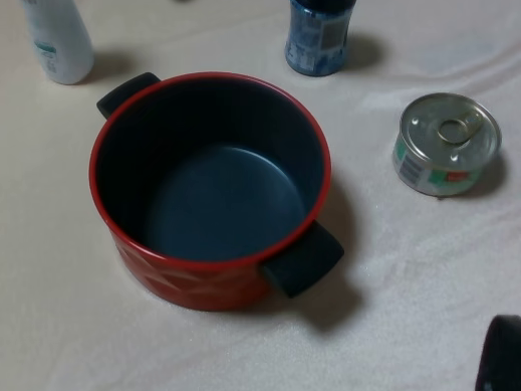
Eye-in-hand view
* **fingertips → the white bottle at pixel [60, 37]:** 0.383 meters
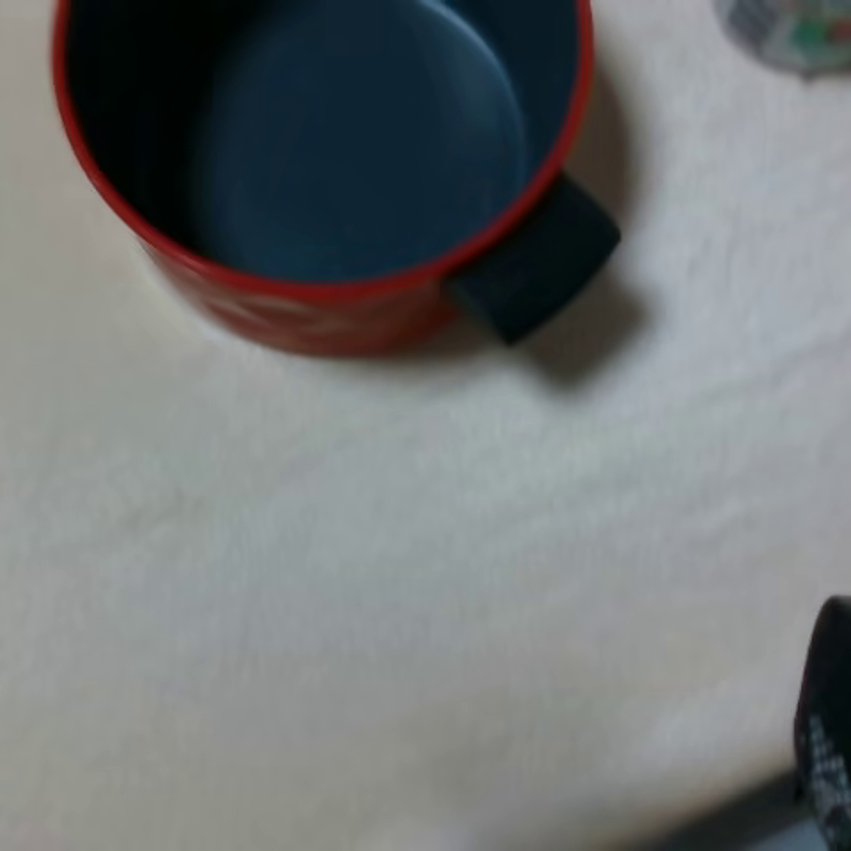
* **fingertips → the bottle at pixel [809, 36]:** 0.296 meters
